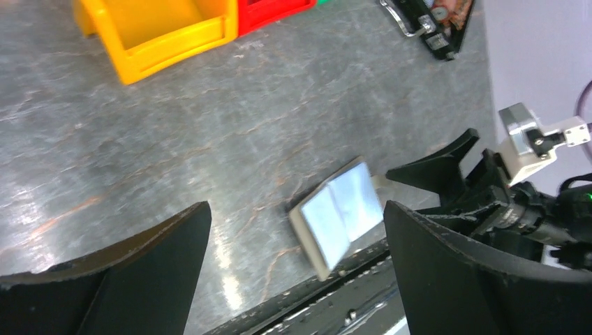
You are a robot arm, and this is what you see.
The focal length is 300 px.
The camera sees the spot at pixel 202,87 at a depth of 31.7 centimeters.
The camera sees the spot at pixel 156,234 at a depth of 9.6 centimeters.
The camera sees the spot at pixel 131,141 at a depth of 27.9 centimeters.
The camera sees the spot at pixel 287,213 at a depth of 37.8 centimeters.
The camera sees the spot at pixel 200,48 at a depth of 28.3 centimeters.
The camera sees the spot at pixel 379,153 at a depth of 47.9 centimeters.
